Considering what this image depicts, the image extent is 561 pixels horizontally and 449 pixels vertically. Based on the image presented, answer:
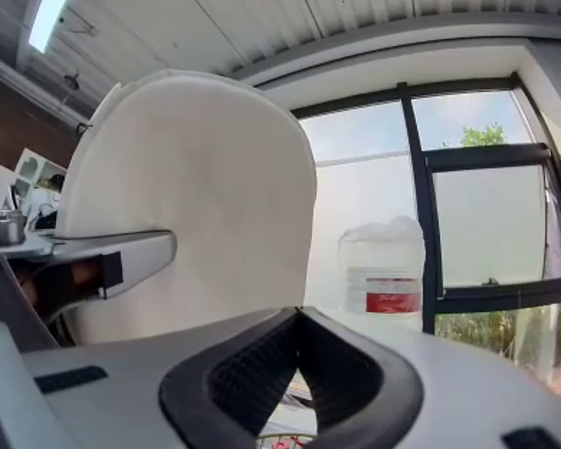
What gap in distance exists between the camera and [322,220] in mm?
1423

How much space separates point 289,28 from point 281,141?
1.760 meters

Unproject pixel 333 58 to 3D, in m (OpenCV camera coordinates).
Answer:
(0.378, -1.229, 1.309)

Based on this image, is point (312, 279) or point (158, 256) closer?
point (158, 256)

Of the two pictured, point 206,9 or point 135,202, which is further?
point 206,9

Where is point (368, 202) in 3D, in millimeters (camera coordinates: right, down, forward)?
(559, -136, 1297)

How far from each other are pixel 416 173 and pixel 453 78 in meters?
0.903

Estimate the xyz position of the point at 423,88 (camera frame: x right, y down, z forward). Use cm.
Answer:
(107.0, -100.8, 124.1)

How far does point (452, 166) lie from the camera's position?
105.1 centimetres

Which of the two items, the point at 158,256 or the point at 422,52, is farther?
the point at 422,52

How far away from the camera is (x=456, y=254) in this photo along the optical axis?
0.961 meters

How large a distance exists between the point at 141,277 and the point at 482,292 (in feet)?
4.278

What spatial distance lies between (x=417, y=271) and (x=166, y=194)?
0.642 metres

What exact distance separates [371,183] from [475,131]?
82.1 centimetres

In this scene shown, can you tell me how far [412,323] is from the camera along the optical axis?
1.711 ft

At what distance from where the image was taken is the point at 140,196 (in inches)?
5.71

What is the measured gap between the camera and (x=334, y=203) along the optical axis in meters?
1.414

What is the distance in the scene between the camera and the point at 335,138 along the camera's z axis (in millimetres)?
1557

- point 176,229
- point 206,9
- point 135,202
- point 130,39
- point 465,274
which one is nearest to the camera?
point 135,202

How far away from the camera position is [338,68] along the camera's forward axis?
1.295 metres

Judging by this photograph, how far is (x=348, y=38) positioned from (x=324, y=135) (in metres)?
0.774

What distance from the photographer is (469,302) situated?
825mm

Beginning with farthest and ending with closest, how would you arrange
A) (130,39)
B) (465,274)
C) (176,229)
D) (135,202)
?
(130,39), (465,274), (176,229), (135,202)
